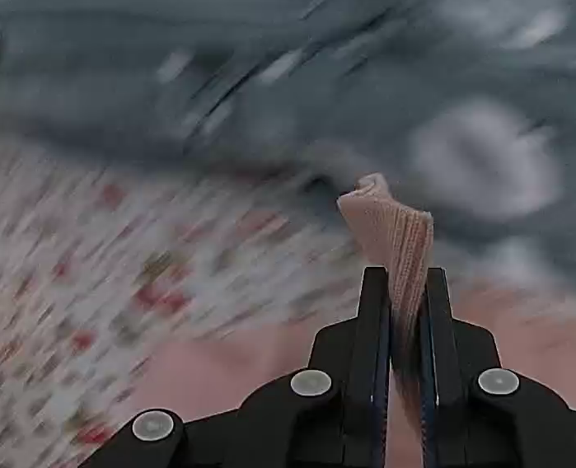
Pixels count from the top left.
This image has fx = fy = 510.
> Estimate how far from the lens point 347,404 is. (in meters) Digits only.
0.08
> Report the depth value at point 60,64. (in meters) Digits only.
0.43
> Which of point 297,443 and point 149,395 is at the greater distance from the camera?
point 149,395
